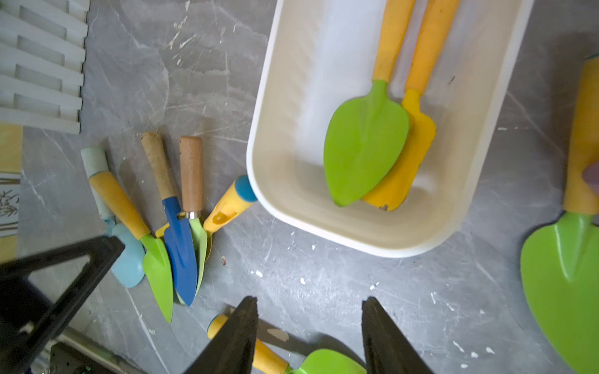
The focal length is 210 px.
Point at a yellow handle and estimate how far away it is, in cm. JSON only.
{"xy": [392, 39], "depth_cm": 18.0}
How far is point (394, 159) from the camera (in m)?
0.170
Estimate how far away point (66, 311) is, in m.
0.137
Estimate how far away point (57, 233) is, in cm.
36.5
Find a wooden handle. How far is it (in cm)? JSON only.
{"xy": [431, 44], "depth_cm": 17.2}
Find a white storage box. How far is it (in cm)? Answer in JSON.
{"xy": [323, 43], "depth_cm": 21.8}
